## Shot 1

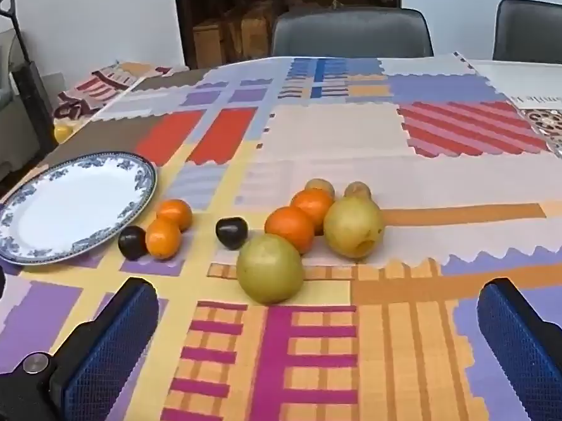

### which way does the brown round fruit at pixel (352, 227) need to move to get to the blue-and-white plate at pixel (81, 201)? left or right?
left

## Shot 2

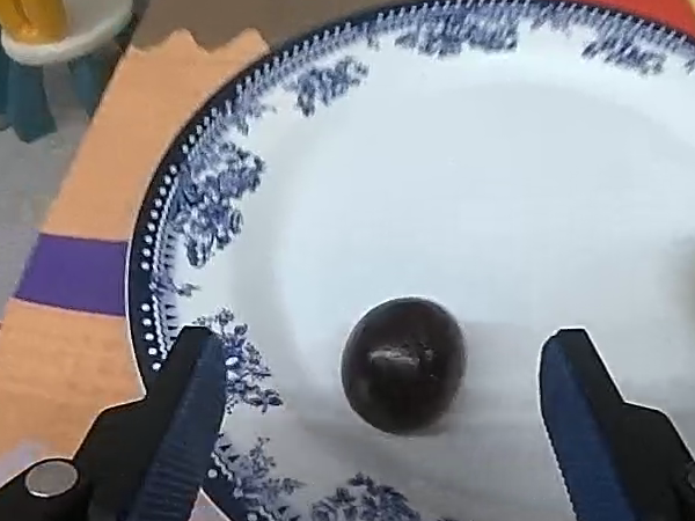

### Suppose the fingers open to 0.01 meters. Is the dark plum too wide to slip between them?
yes

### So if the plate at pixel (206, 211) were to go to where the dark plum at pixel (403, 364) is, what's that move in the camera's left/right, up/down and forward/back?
0.05 meters to the right, 0.03 meters down and 0.05 meters back

